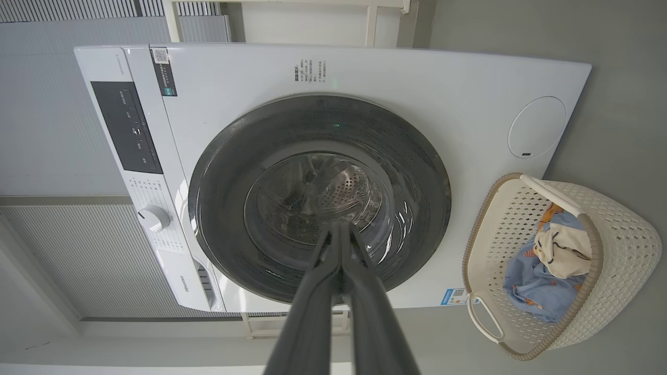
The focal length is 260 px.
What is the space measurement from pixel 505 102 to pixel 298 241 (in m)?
0.451

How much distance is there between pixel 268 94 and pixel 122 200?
1276 millimetres

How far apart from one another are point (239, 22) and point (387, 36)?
604mm

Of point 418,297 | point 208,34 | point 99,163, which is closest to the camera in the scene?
point 418,297

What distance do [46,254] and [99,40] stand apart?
4.035 feet

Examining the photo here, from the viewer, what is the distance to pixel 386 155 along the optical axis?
15.97 inches

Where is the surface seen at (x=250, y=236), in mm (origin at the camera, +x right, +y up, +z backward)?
(-153, -95, -494)

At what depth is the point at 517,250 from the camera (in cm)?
51.5

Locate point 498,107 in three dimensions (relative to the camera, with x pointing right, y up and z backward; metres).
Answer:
(0.265, 0.125, -0.402)

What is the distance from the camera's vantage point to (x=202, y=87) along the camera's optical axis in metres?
0.363

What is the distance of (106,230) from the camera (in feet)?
4.197

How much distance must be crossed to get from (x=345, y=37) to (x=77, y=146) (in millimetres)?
1265

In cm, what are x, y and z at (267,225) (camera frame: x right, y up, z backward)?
(-12.7, -7.8, -51.3)

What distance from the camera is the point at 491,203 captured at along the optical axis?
481mm

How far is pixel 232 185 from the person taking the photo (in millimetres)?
414

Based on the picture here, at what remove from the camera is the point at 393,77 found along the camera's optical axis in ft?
1.216

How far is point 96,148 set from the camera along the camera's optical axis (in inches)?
44.33

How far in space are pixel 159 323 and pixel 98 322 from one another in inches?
16.25

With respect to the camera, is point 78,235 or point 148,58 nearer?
point 148,58

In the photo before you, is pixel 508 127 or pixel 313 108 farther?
pixel 508 127

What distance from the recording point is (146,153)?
415 mm

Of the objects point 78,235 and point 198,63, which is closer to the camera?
point 198,63

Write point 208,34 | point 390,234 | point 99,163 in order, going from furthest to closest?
point 99,163 → point 208,34 → point 390,234
